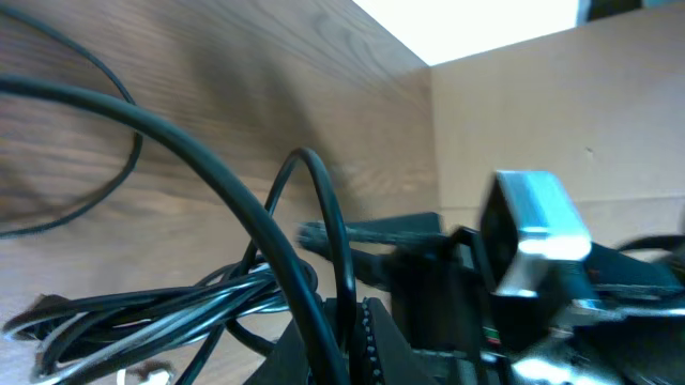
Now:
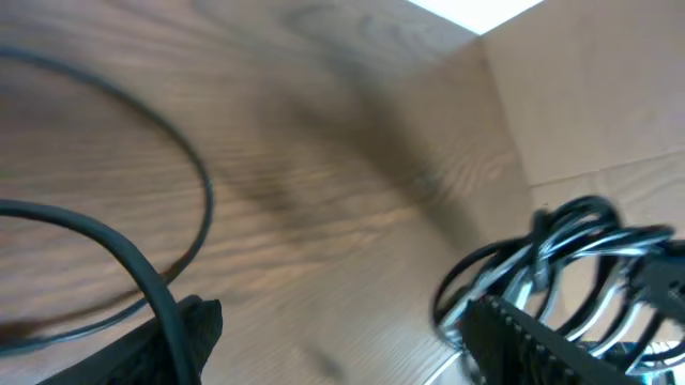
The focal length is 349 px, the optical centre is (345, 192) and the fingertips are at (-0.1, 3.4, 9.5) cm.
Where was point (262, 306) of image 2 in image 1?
[156, 225]
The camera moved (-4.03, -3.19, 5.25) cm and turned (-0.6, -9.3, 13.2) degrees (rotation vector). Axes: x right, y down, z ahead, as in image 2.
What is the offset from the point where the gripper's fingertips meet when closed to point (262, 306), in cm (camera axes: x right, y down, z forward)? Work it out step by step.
Same point in image 1: (156, 225)
Lens distortion: small
Corrected for the turn = (156, 225) rotated by (0.6, 9.3, -13.2) degrees = (235, 252)
Disparity in y = 252 − 306 = -54 px
Pixels from centre = 252 − 192 = 60 px
Depth = (focal length × move down − pixels from centre × move ahead) ÷ disparity = (349 × (-3.19) − 60 × 5.25) ÷ (-54) = (-1113.31 − 315) ÷ (-54) = -1428.31 ÷ (-54) = 26.5 cm
Right of the camera = (x − centre x) × depth ÷ focal length = (262 − 345) × 26.5 ÷ 349 = -6.3 cm
Down from the camera = (y − centre y) × depth ÷ focal length = (306 − 192) × 26.5 ÷ 349 = 8.7 cm
Offset = (right, down, depth) − fingertips = (-6.3, 8.7, 26.5) − (-0.1, 3.4, 9.5) = (-6.2, 5.3, 17.0) cm
Between the fingers? no
